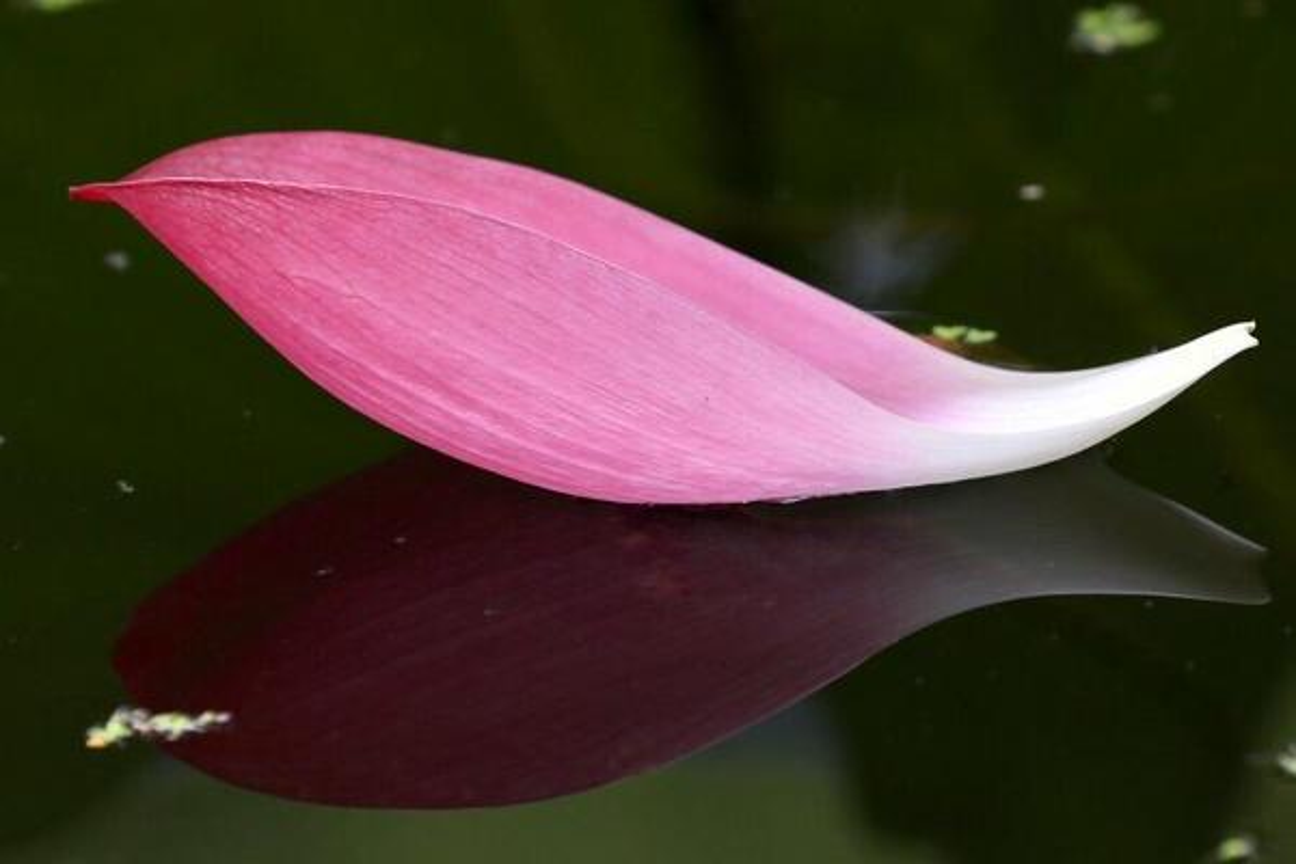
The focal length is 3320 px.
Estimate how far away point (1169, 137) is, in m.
0.404
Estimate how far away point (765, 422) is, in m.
0.314
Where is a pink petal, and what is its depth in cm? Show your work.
Pixel: (601, 331)
Edges: (74, 193), (1154, 409)
Span in pixels = √((1154 − 74)² + (409 − 193)²) = 1101 px
Physical span ≈ 10.5 cm
Distance = focal length × physical span ÷ span in pixels = 3320 × 10.5 ÷ 1101 = 31.7 cm
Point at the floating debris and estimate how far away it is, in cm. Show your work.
Pixel: (152, 726)
Edges: (87, 733), (230, 718)
Span in pixels = √((230 − 87)² + (733 − 718)²) = 144 px
Physical span ≈ 1.3 cm
Distance = focal length × physical span ÷ span in pixels = 3320 × 1.3 ÷ 144 = 30.0 cm
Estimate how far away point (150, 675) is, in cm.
31.3
